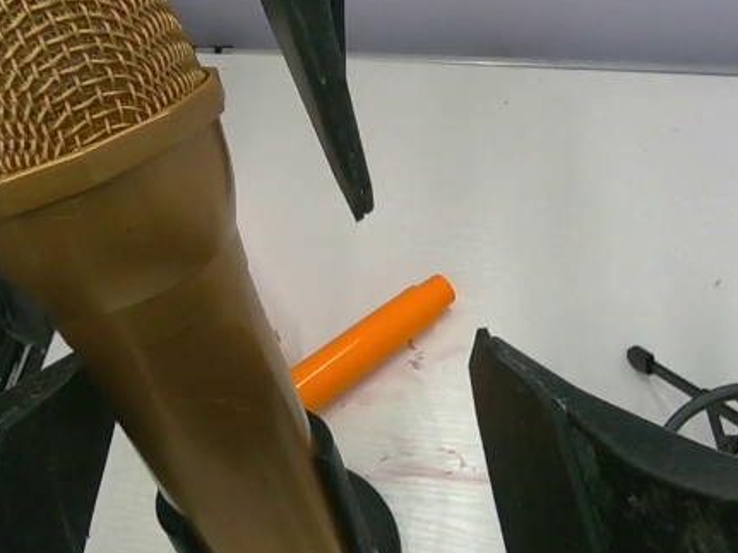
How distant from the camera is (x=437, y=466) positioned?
458 mm

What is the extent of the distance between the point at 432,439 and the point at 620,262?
0.676ft

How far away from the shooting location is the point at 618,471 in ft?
0.265

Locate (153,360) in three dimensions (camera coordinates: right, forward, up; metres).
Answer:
(-0.036, 0.109, -0.014)

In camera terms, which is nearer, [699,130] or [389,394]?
[389,394]

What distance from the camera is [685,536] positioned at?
0.066 metres

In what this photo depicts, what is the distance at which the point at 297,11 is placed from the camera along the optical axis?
0.132 metres

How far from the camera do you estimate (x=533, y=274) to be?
53.1 cm

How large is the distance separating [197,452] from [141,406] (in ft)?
0.045

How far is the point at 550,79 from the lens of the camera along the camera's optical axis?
2.093 feet

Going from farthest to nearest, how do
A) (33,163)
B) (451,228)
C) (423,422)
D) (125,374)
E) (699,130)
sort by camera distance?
(699,130) > (451,228) > (423,422) > (125,374) > (33,163)

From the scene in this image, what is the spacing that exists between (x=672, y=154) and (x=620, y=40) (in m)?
0.153

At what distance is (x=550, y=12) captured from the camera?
2.133ft

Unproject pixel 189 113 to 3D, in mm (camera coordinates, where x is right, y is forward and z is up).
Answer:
(-27, 98, 24)

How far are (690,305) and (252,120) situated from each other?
40.1 centimetres

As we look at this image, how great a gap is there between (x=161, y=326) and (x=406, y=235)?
453 mm

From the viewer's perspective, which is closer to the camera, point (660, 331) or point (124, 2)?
point (124, 2)

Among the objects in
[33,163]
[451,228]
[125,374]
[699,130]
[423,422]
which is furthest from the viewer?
[699,130]

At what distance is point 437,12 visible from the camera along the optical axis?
66.2 centimetres

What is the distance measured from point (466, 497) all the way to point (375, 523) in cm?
6.3

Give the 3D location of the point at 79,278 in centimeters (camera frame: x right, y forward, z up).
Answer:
(-4.4, 9.8, 0.0)

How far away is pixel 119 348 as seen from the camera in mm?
107

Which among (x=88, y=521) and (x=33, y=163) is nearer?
(x=33, y=163)
